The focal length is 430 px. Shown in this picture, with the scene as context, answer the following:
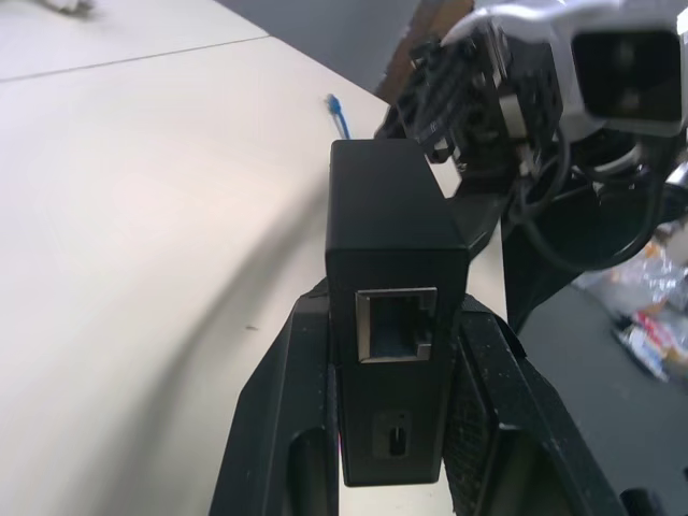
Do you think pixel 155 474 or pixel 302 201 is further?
pixel 302 201

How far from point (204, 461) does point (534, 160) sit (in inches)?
6.91

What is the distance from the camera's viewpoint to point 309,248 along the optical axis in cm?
29.7

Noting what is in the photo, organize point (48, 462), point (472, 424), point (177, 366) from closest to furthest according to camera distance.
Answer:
point (472, 424) → point (48, 462) → point (177, 366)

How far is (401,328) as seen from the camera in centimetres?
6.8

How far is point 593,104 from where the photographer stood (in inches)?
6.08

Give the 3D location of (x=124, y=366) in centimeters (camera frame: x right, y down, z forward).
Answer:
(-9.4, 4.5, 18.0)

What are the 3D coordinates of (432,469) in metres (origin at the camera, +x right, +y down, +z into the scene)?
(0.017, 0.040, 0.081)

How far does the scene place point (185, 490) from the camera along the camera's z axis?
15.6 centimetres

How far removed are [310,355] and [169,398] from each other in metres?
0.136

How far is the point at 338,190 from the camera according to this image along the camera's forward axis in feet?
0.258

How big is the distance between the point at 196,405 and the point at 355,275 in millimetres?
145

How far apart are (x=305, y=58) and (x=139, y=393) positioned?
604 millimetres

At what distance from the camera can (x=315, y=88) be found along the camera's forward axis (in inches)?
22.10

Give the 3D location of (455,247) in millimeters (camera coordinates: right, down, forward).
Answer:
(17, -2, 63)

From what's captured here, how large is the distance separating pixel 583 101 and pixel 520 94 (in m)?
0.025

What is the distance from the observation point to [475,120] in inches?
6.35

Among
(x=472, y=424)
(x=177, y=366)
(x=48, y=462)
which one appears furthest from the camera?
(x=177, y=366)

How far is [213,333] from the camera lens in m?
0.211

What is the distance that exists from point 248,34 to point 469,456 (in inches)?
27.02

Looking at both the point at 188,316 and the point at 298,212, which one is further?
the point at 298,212

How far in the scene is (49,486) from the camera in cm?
14.0

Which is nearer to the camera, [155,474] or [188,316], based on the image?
[155,474]
